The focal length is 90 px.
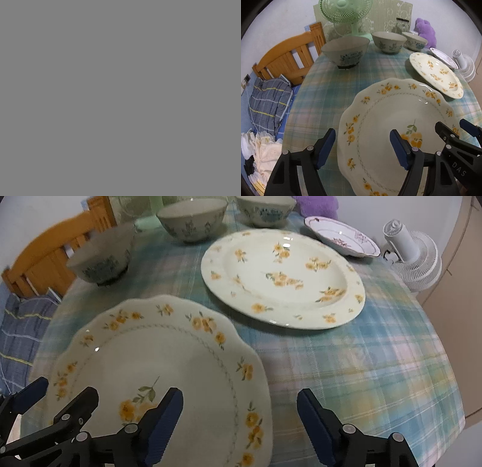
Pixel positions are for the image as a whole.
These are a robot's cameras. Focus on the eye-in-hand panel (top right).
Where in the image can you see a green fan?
(346, 13)

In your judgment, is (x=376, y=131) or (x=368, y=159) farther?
(x=376, y=131)

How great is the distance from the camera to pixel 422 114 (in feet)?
0.478

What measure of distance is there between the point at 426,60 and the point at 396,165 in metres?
0.328

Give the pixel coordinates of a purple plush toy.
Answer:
[426, 31]

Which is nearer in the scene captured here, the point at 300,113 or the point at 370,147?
the point at 370,147

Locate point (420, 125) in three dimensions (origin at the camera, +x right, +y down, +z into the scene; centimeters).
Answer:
(10.1, 3.6, 13.7)

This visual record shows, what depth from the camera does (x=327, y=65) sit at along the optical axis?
0.261 meters

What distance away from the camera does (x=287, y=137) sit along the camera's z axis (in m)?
0.137

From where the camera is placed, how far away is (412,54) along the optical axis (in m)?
0.226

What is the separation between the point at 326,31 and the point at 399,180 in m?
0.722

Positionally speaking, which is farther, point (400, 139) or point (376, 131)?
point (376, 131)

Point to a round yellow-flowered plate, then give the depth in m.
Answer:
(436,74), 0.219 m

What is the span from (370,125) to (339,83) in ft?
0.412

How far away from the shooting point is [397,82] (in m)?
0.159

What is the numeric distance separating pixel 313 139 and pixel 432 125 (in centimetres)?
21.5

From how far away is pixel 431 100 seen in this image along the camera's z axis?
146 mm

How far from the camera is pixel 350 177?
79mm

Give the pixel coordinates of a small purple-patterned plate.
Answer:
(444, 58)

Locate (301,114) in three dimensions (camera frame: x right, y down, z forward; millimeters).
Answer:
(-129, 20, 166)

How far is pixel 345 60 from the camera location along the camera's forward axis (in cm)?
18.9

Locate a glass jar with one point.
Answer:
(403, 25)
